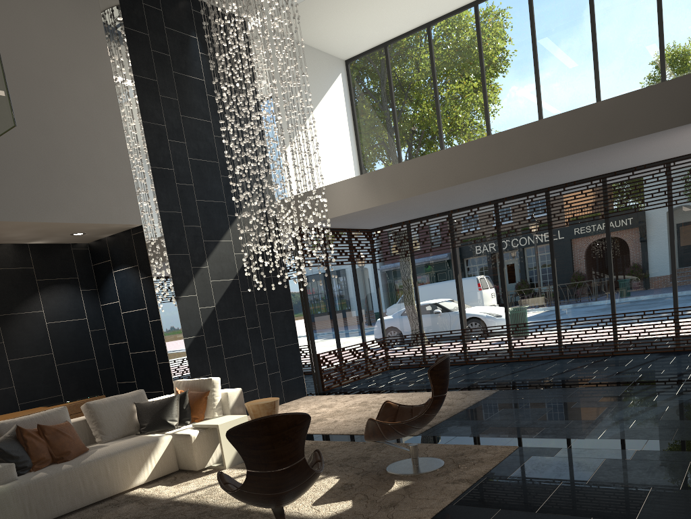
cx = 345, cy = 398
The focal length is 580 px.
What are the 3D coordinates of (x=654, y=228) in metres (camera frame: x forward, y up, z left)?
(8.70, 2.56, -4.61)

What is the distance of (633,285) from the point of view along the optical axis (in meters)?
9.02

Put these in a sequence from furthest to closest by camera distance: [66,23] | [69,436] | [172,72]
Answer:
[172,72], [66,23], [69,436]

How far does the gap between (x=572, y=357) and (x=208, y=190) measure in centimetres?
635

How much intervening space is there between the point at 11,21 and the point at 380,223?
6248 millimetres

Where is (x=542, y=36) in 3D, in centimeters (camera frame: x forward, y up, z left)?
(901, 561, -306)

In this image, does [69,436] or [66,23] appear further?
[66,23]

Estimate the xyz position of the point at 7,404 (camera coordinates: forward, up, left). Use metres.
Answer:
(7.27, -0.06, 4.23)

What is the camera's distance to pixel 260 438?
122 inches

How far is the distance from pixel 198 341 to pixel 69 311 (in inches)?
69.5

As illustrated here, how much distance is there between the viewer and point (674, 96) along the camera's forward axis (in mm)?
6313

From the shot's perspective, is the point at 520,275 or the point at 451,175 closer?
the point at 451,175

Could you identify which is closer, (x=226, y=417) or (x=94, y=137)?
(x=226, y=417)

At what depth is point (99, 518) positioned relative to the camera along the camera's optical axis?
15.7 ft

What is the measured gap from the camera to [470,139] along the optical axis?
9.99m

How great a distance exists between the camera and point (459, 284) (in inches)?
420

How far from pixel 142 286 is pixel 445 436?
4516mm

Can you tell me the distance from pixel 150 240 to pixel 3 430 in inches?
131

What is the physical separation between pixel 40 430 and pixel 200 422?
1474mm

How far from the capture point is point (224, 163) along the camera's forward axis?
853 centimetres

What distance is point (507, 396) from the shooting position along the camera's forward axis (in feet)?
24.2

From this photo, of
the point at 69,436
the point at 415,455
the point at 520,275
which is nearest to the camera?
the point at 415,455

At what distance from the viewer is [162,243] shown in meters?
7.64
